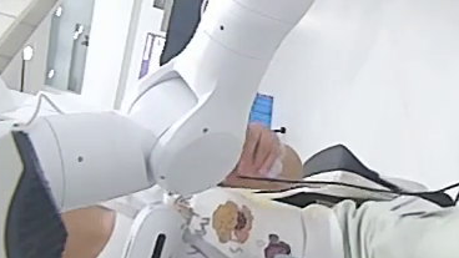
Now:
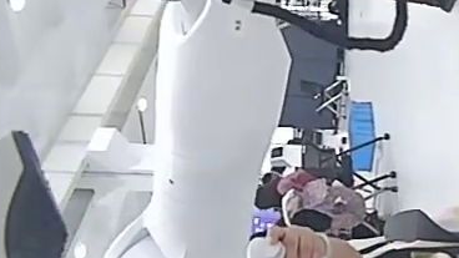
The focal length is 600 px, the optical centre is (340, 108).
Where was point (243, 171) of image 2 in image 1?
[290, 36]
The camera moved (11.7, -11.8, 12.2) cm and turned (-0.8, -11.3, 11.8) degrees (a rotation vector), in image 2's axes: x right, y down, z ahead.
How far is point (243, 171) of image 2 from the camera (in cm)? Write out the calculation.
Same point in image 1: (290, 36)
Lens distortion: small
With the camera's turn undone = (290, 36) rotated by (0.8, 11.3, -11.8) degrees = (393, 27)
Shift in x = 393 - 243 = 150 px
Pixels from centre = 393 - 340 = 53 px
Depth = (focal length * move right - pixels from centre * move ahead) / shift = (600 * 11.7 - 53 * 12.2) / 150 = (7020 - 646.6) / 150 = 6373.4 / 150 = 42.5 cm
